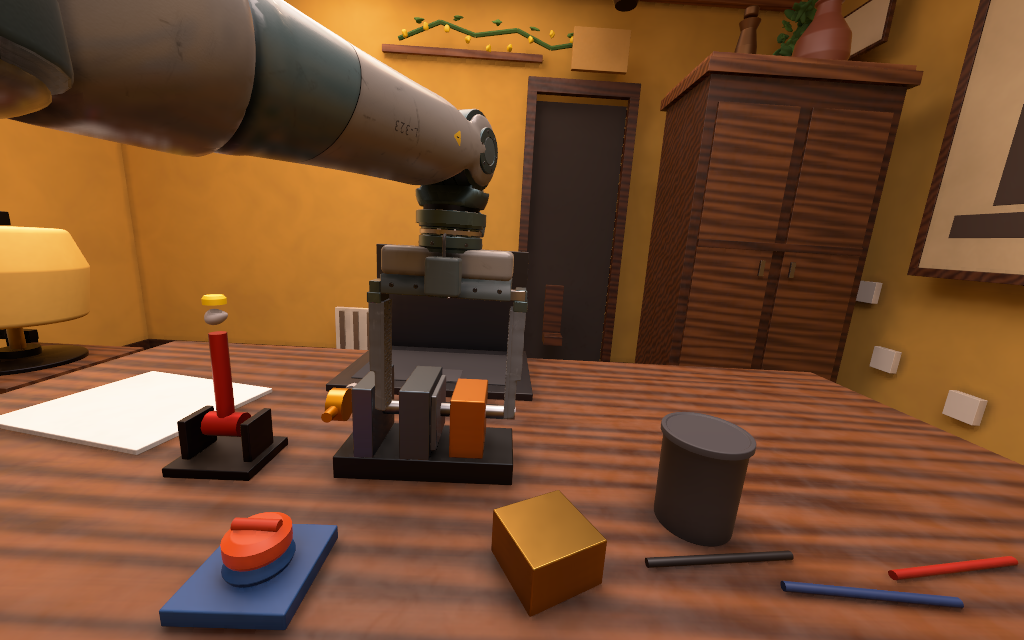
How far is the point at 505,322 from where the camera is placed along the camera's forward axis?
1.151m

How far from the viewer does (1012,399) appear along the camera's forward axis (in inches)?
63.18

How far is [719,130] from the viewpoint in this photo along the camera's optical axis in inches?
72.63

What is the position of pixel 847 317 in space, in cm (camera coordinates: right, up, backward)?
(180.1, 1.3, -205.9)

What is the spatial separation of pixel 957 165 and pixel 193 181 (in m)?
4.753

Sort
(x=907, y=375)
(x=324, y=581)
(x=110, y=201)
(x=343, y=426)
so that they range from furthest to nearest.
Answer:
(x=110, y=201)
(x=907, y=375)
(x=343, y=426)
(x=324, y=581)

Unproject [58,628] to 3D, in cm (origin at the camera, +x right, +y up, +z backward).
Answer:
(-39.5, -26.9, -33.4)

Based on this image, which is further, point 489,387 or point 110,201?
point 110,201

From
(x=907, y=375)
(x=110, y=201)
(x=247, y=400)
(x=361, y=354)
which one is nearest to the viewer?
(x=247, y=400)

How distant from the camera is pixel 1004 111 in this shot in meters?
1.566

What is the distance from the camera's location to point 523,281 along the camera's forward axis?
44.35 inches

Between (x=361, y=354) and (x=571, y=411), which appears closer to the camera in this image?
(x=571, y=411)

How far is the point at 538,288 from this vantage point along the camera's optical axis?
3223 millimetres

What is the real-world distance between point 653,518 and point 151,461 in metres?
0.730

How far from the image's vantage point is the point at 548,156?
3.009 meters

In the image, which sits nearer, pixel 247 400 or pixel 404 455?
pixel 404 455

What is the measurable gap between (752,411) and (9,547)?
118.4 centimetres

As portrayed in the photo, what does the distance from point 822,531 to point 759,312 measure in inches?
70.93

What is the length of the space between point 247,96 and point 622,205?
3.141 m

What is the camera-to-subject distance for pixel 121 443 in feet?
1.953

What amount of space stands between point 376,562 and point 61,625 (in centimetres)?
26.1

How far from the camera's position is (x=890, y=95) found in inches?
72.30

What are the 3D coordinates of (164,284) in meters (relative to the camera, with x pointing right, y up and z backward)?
(-2.923, 0.299, -3.226)
